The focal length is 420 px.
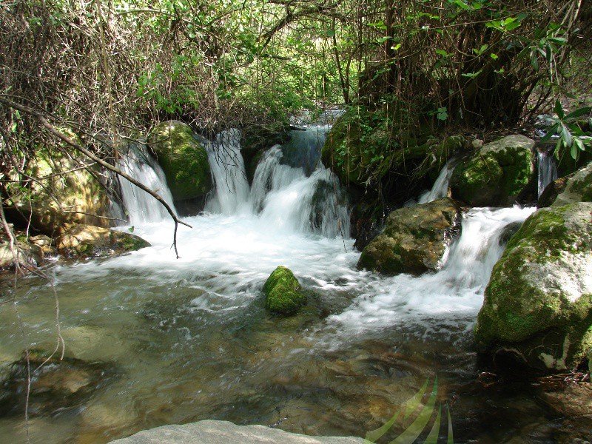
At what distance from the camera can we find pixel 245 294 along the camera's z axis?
505 centimetres

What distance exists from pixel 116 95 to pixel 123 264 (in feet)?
7.99

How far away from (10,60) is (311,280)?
4536 millimetres

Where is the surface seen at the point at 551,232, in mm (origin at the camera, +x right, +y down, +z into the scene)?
(1945, 82, 3176)

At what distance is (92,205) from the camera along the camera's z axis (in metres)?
7.07

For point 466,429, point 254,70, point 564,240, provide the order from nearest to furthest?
1. point 466,429
2. point 564,240
3. point 254,70

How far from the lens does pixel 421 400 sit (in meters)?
2.90

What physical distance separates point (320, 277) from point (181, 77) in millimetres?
3830

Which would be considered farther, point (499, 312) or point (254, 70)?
point (254, 70)

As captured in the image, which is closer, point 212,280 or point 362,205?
point 212,280

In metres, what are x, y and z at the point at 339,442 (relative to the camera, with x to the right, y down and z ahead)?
(0.19, 0.97, 1.85)

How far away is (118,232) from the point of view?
6812 millimetres

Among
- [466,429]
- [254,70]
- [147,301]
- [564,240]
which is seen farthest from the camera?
[254,70]

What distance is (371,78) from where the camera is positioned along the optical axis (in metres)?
6.69

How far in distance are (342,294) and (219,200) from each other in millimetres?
5109

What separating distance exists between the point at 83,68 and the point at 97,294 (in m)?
3.15

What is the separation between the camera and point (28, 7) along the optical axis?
4.84m

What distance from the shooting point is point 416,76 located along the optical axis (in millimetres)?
6188

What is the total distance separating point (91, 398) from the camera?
3121mm

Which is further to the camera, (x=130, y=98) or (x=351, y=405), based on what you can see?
(x=130, y=98)

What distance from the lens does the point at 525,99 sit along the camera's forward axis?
6547 mm

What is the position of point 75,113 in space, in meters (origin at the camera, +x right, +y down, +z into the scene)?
(-3.12, -1.54, 5.92)

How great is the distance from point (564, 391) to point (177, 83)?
245 inches
